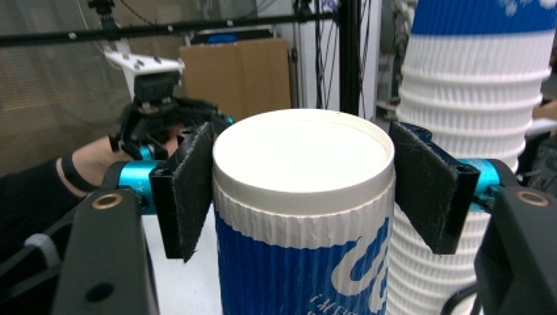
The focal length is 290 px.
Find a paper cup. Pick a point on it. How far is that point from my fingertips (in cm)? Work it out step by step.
Where the fingertips would meet: pixel (301, 173), depth ≈ 11.2 cm
Paper cup: pixel (304, 173), depth ≈ 8.1 cm
Forward = object depth - fingertip depth = 8.1 - 11.2 = -3.1 cm
Right of the fingertips ≈ -0.2 cm
Down from the fingertips ≈ -0.2 cm
Straight-line distance = sqrt(forward^2 + right^2 + down^2) = sqrt((-3.1)^2 + (-0.2)^2 + (-0.2)^2) = 3.1 cm
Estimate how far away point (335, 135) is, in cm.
10.4
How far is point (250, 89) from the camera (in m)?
2.038
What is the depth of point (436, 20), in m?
0.160
